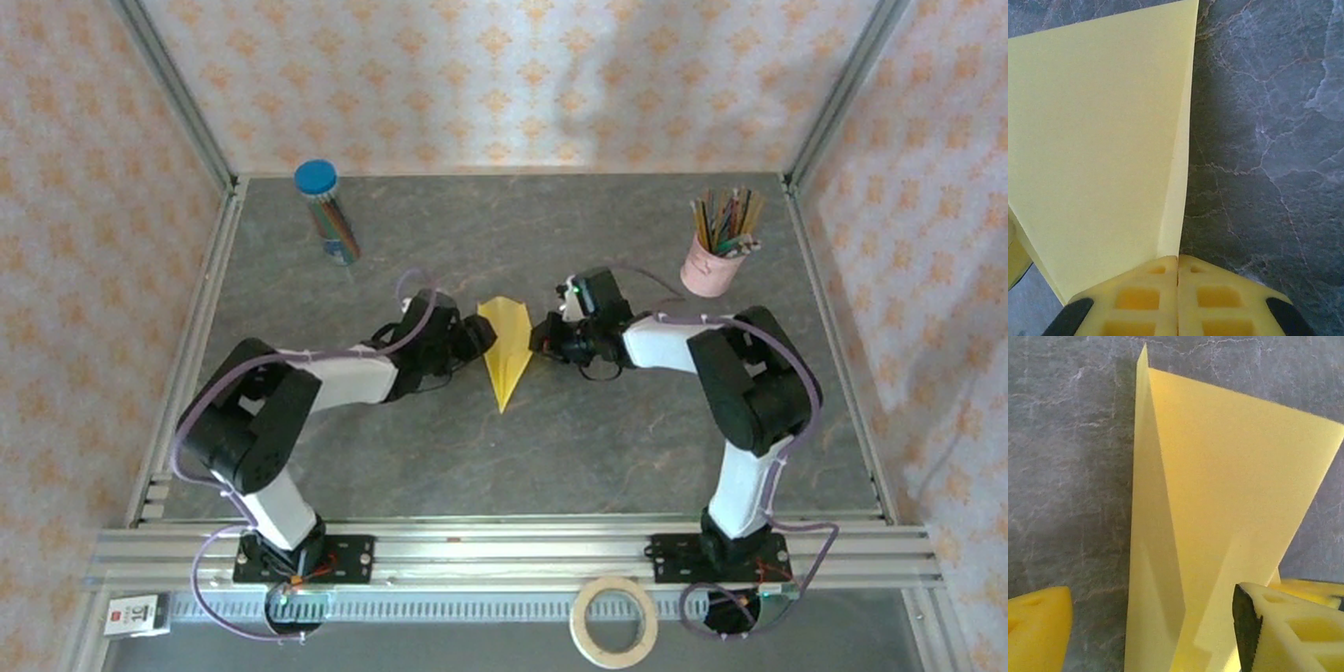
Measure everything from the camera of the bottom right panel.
the paper plane near (1228, 494) distance to camera = 16.3 centimeters
the paper plane near (1228, 494) offset from gripper (L/R) = 4.1 centimeters to the right
